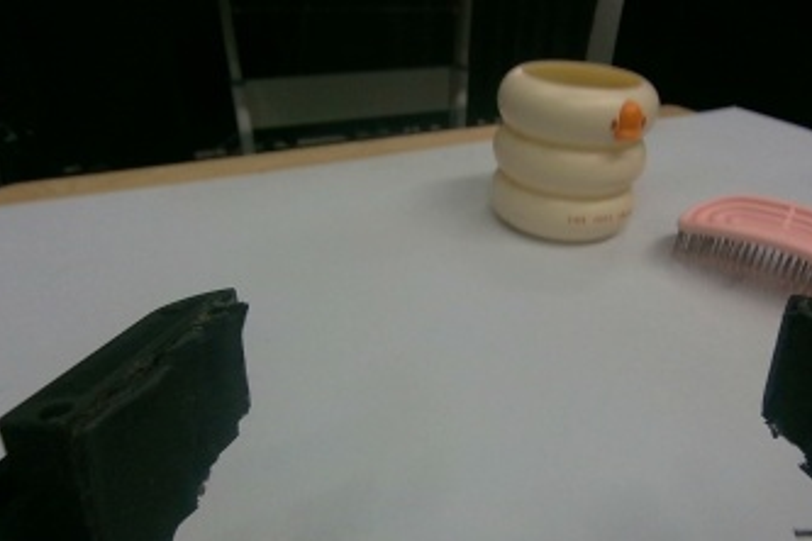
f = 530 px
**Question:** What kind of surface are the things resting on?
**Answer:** They are resting on a plain white surface with a light wood-coloured edge behind it.

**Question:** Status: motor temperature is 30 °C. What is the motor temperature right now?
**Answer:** The motor temperature is 30 °C.

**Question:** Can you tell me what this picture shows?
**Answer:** A cream-coloured ringed container with an orange duck-like beak and a pink hairbrush sit on a white surface, with dark gripper jaws at the edges.

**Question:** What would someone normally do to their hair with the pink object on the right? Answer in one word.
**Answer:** Brushing

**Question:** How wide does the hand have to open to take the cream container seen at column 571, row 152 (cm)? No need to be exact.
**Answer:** 10 cm

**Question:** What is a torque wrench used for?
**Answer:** A torque wrench is used to tighten nuts and bolts to a specific torque.

